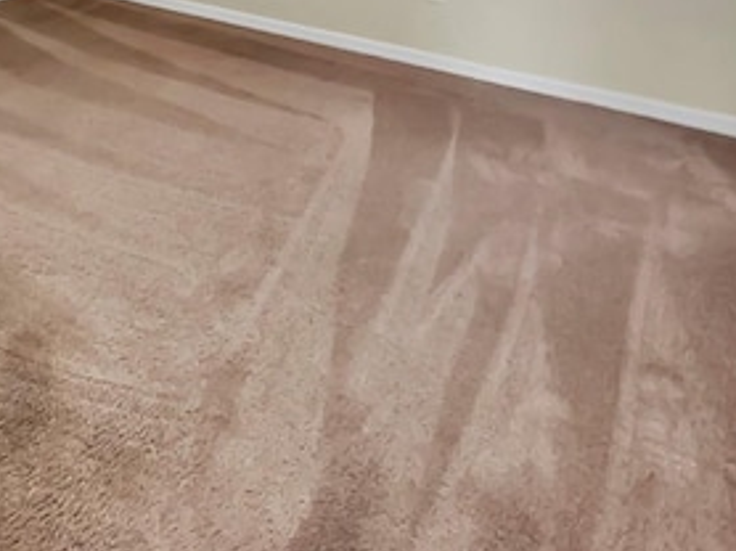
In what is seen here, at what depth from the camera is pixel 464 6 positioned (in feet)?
15.0

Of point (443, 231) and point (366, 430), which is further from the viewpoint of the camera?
point (443, 231)

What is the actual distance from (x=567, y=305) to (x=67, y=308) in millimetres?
1413

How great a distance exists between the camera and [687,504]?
2.00 meters

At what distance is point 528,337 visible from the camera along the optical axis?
100 inches

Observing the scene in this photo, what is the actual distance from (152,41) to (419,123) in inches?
73.7

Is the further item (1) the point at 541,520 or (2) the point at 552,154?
(2) the point at 552,154

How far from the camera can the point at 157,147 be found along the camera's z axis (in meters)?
3.68

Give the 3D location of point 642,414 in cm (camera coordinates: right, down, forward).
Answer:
(62, 31, 227)

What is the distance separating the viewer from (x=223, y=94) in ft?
14.1

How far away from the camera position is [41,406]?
2141 mm

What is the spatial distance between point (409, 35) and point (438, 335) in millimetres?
2673

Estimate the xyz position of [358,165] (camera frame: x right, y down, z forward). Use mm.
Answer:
(-43, -438, 3603)

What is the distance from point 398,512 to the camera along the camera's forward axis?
192 centimetres

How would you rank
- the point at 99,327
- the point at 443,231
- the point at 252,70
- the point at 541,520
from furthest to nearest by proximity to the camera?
the point at 252,70 → the point at 443,231 → the point at 99,327 → the point at 541,520

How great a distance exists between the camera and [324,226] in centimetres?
311

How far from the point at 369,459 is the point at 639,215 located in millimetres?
1665

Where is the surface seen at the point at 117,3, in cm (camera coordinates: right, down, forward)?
(-163, -178, 570)

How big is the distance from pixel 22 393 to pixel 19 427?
14 centimetres

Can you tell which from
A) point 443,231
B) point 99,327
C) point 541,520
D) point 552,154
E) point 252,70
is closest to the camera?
point 541,520

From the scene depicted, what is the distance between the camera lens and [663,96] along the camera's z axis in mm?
4214

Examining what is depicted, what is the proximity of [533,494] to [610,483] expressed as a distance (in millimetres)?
170

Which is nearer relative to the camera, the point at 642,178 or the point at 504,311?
the point at 504,311
